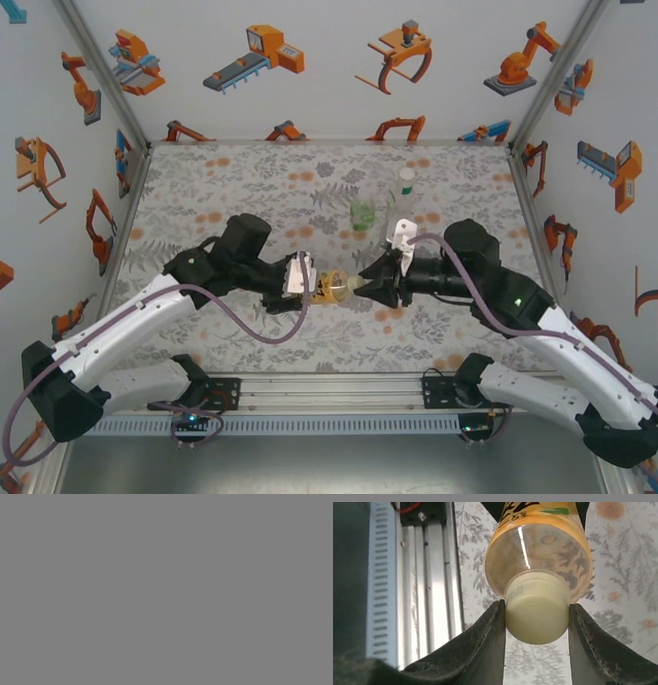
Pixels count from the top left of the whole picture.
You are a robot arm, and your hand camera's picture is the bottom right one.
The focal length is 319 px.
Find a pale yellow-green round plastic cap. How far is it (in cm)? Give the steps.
Pixel: (536, 608)
Endpoints: (505, 607), (568, 607)
Size in pixels = 568 - 505 = 63 px
Real size ≈ 2.8 cm
Distance = focal length * real size / size in pixels = 319 * 2.8 / 63 = 14.2 cm
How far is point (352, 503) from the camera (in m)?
0.518
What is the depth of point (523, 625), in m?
0.111
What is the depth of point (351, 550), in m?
0.484
